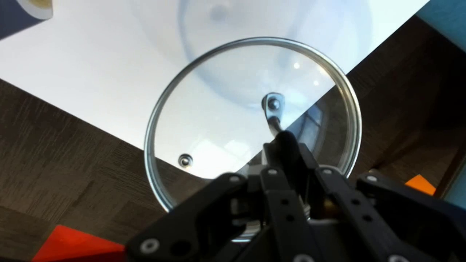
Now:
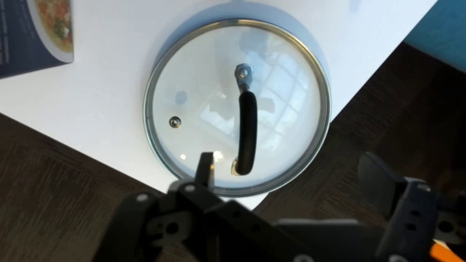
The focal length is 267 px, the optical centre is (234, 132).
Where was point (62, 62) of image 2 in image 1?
[40, 20]
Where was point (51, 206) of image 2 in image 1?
[32, 137]
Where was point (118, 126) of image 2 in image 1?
[103, 88]
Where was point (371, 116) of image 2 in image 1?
[359, 74]
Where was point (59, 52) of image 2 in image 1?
[36, 10]
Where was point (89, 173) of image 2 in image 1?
hidden
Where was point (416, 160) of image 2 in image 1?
[391, 120]
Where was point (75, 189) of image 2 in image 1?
[56, 122]
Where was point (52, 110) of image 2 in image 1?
[31, 67]
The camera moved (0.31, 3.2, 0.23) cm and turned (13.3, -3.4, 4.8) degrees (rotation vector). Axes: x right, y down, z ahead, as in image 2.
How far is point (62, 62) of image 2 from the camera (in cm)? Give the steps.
In image 1: (40, 20)
Lens distortion: small
Without the rotation = (40, 20) rotated by (-13.3, 3.4, -4.8) degrees = (68, 104)
Shift in y = 104 - 62 = 42 px
Pixels from centre = 104 - 132 = -28 px
Depth = (focal length * move down - pixels from centre * move ahead) / shift = (267 * 3.2 - (-28) * 0.23) / 42 = (854.4 - (-6.44)) / 42 = 860.84 / 42 = 20.5 cm
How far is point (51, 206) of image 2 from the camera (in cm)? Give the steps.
In image 1: (32, 137)
Lens distortion: small
Without the rotation = (32, 137) rotated by (-13.3, 3.4, -4.8) degrees = (52, 215)
Shift in y = 215 - 206 = 9 px, too small to triangulate
Depth ≈ 94.8 cm
